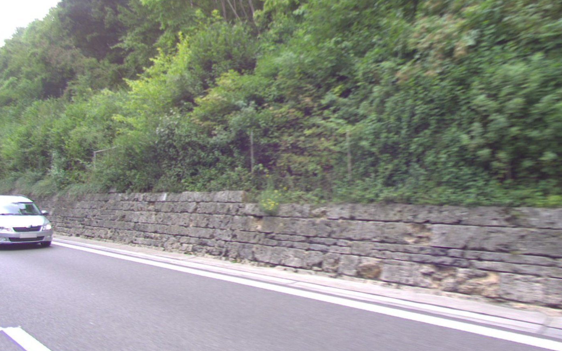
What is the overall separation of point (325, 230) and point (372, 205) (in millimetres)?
1092

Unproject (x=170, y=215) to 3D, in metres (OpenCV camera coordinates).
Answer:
(-3.22, 1.15, 11.97)

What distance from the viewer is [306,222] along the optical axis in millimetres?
8204

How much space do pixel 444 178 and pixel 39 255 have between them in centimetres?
1006

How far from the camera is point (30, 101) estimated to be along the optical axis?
132ft

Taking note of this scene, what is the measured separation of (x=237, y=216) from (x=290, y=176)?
160cm

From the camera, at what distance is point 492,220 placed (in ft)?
18.8

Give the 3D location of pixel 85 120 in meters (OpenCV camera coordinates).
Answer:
(-8.85, -2.41, 19.10)

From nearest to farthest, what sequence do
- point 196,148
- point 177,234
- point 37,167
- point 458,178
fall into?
point 458,178
point 177,234
point 196,148
point 37,167

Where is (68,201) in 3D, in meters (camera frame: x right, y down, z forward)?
(-9.05, 1.12, 17.90)

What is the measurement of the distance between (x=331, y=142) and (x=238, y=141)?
3.67 meters

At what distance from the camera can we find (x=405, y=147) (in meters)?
7.47

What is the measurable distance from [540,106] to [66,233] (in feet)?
56.0

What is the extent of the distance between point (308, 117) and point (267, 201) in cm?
240

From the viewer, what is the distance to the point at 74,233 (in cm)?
1644

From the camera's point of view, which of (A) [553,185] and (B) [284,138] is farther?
(B) [284,138]

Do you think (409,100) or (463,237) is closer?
(463,237)

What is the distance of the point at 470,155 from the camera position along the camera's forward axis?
652 cm

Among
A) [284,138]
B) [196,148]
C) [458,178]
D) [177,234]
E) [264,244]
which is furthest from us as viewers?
[196,148]

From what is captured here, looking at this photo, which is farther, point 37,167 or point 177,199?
point 37,167

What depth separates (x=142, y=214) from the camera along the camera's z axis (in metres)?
13.1

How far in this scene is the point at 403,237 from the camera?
6653 mm

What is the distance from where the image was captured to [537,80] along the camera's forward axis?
5724mm
